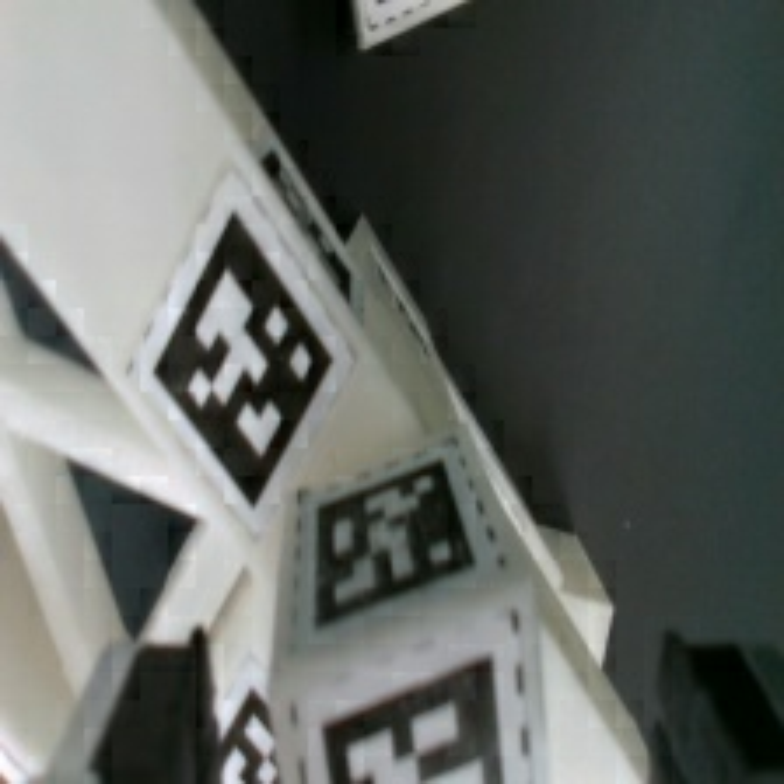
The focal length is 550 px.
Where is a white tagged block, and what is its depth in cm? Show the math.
Position in the image: (407, 642)
Edge pixels: (281, 610), (533, 610)
Apparent size = 533 − 281 = 252 px
Physical size ≈ 3.0 cm
Distance = focal length × physical size ÷ apparent size = 550 × 3.0 ÷ 252 = 6.5 cm
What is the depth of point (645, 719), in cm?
23.3
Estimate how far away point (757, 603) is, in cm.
22.9
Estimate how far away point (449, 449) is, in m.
0.087
